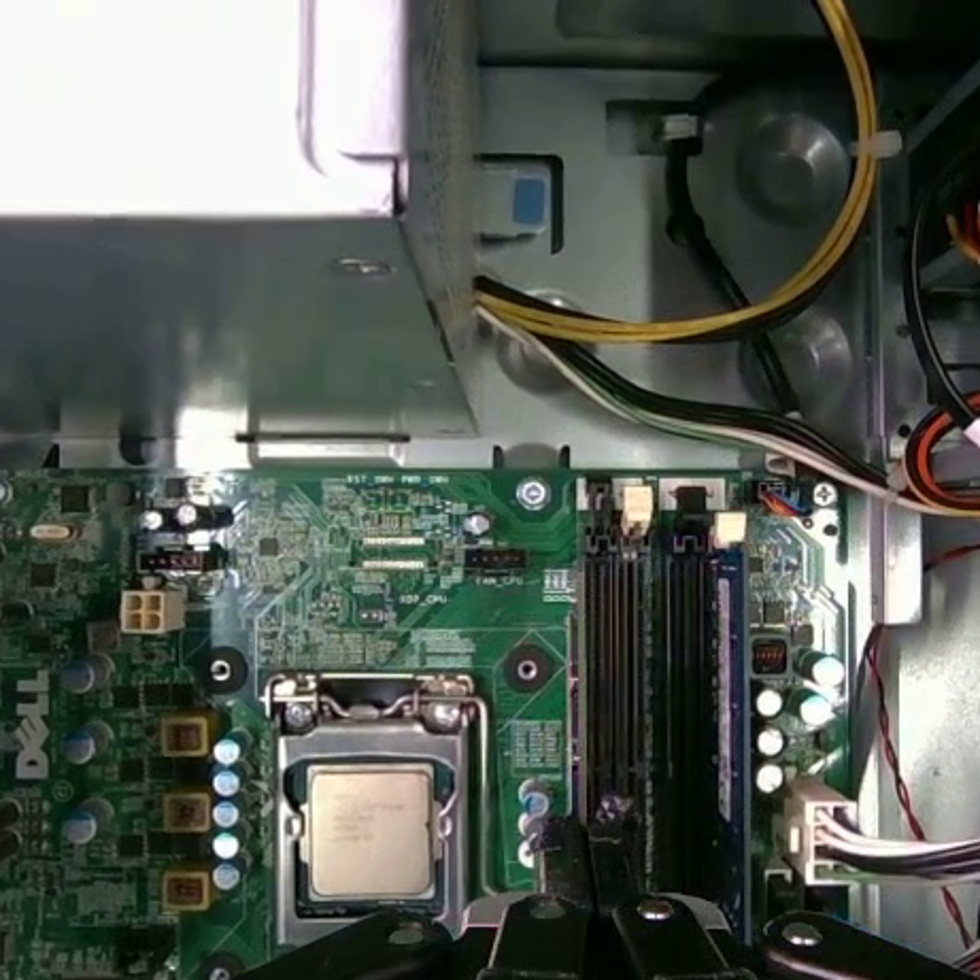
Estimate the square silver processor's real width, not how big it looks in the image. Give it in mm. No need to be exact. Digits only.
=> 31
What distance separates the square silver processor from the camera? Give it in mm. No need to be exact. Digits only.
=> 201
